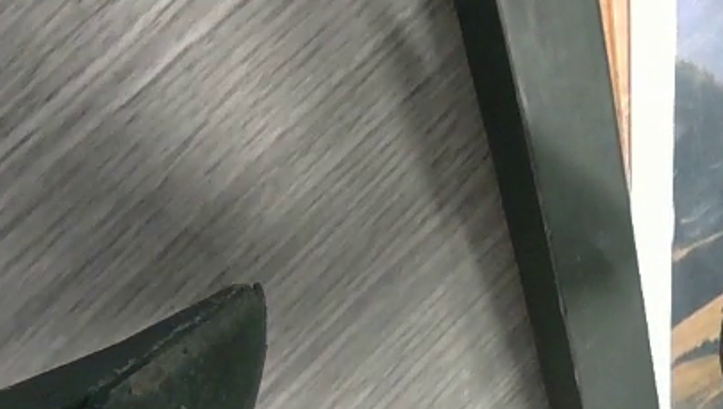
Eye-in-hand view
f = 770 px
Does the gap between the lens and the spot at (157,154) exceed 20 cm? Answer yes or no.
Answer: No.
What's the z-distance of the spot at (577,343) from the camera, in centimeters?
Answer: Approximately 16.7 cm.
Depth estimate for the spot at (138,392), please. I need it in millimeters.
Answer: About 103 mm.
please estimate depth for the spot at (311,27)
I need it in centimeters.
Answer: About 14.6 cm.
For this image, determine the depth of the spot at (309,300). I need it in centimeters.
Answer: Close to 16.6 cm.
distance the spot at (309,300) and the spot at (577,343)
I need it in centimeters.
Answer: It comes to 5.9 cm.
